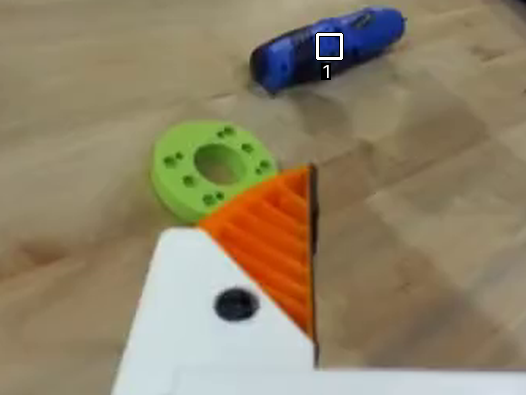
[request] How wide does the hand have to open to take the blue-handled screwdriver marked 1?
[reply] 5.2 centimetres.
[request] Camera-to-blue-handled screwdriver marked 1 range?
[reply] 52.1 centimetres.
